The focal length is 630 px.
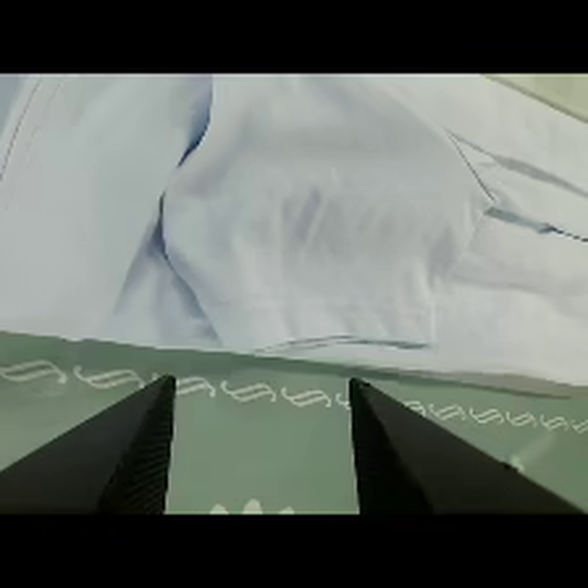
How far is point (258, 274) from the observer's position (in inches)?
12.12

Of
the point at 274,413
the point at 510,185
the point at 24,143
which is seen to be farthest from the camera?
the point at 510,185

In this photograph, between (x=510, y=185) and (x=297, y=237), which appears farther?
(x=510, y=185)

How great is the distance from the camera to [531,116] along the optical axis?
1.319ft

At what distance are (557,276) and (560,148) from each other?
0.085 metres

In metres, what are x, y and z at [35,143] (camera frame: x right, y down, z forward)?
(-0.095, -0.065, 0.252)

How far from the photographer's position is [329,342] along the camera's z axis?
0.331 metres

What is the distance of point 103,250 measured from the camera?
0.880 feet

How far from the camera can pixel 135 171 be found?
0.273 m

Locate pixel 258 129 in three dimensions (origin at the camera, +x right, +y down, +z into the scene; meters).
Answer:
(-0.007, -0.084, 0.303)

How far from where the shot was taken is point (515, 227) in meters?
0.400

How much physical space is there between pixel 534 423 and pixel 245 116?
278mm

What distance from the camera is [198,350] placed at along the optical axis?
0.293 m

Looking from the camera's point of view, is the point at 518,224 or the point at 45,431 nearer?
the point at 45,431

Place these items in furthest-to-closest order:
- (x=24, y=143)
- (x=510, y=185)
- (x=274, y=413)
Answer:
(x=510, y=185), (x=274, y=413), (x=24, y=143)

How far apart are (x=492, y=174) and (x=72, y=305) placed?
26.3 cm

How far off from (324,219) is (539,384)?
203 mm

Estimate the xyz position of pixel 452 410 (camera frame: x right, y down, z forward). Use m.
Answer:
(0.108, 0.064, 0.380)

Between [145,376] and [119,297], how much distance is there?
37 millimetres

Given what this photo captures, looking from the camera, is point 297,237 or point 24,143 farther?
point 297,237

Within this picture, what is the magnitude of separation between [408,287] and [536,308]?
11.3cm

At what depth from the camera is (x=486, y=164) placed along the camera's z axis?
0.384 meters

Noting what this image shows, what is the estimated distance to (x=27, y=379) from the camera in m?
0.255
